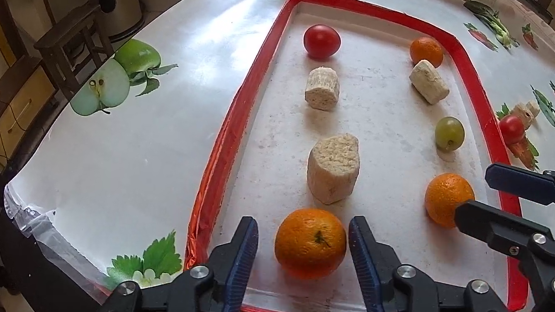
<question>To pick up the beige chunk at x=332, y=172, how wide is it across?</question>
<answer>2.8 cm.</answer>
<question>Work out which of the tomato at x=320, y=39 and the beige chunk at x=332, y=172 is closer to the camera.
[1] the tomato
[2] the beige chunk</question>
<answer>2</answer>
<question>Let me check the distance from the red-rimmed tray at x=215, y=185 to the tomato at x=320, y=39.
[1] 9.4 cm
[2] 15.1 cm
[3] 5.9 cm</question>
<answer>2</answer>
